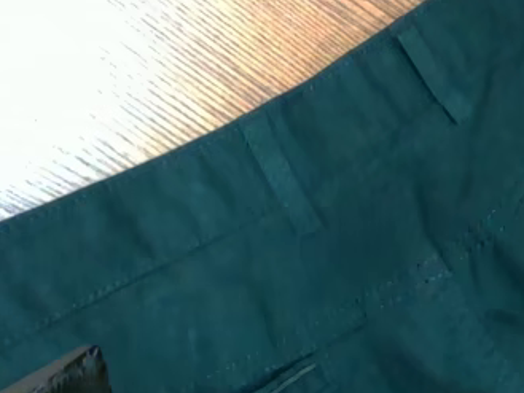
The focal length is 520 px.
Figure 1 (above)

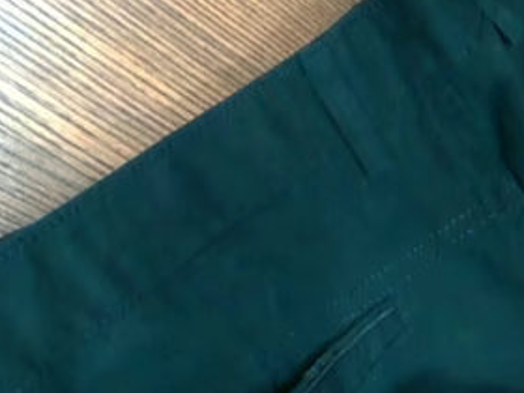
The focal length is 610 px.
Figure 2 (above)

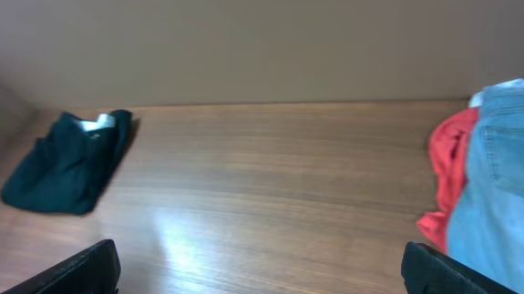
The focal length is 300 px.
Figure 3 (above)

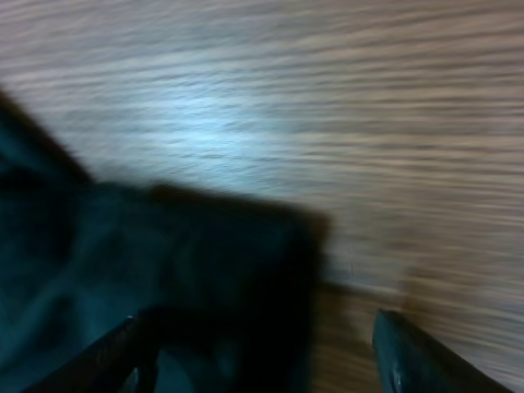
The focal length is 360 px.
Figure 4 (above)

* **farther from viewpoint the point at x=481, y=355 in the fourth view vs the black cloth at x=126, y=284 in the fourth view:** the black cloth at x=126, y=284 in the fourth view
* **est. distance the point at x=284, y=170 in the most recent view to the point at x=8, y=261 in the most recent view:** 13.1 centimeters
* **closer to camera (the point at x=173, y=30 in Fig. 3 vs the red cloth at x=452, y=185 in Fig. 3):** the red cloth at x=452, y=185 in Fig. 3
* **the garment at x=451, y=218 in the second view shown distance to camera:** 24.0 centimeters
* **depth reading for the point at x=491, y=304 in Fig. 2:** 24.8 centimeters
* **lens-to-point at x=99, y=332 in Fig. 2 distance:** 19.6 centimeters
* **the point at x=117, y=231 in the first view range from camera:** 20.0 centimeters
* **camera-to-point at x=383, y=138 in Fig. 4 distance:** 9.4 centimeters
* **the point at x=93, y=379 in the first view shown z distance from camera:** 9.6 centimeters
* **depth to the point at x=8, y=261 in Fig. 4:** 15.6 centimeters
